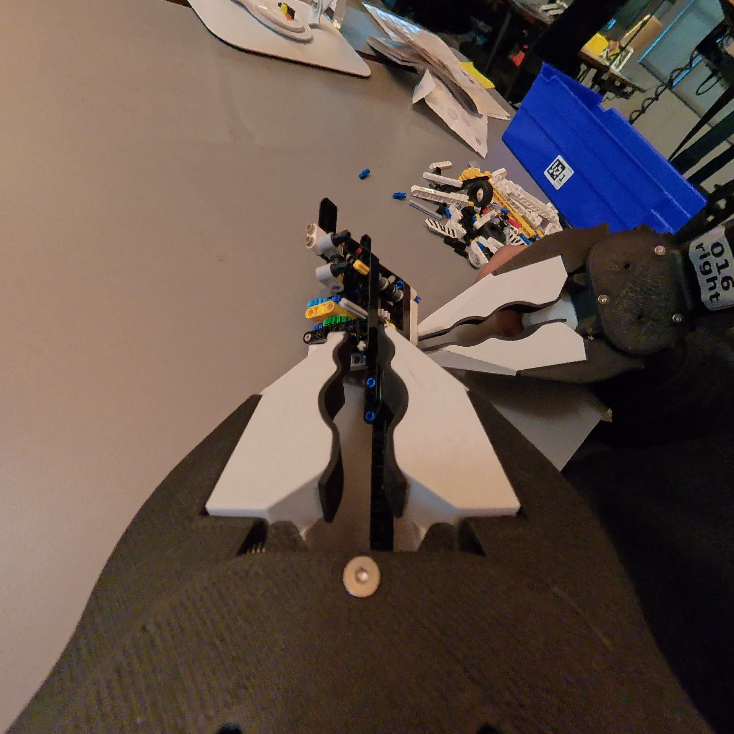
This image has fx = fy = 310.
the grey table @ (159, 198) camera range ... 0.204 m.
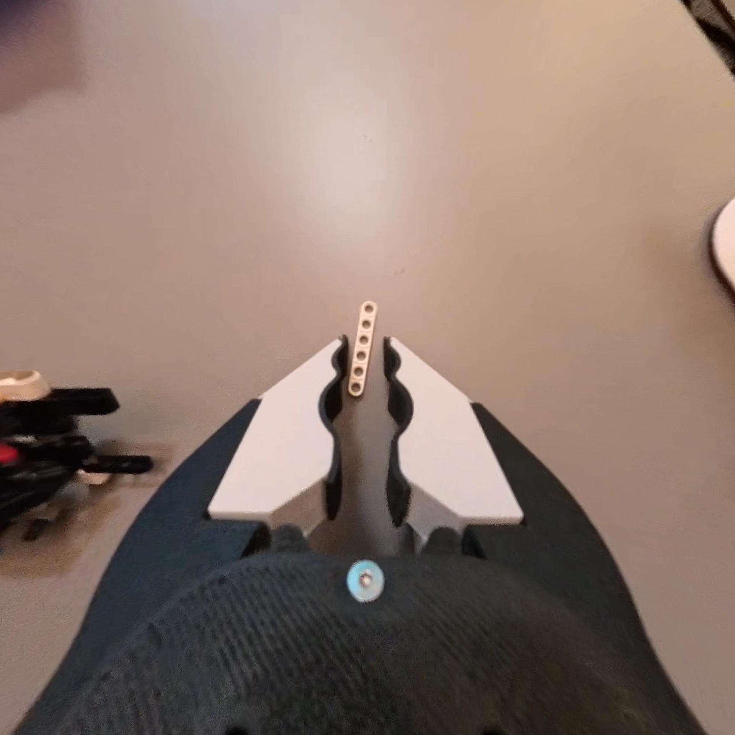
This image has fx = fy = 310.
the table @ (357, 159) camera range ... 0.165 m.
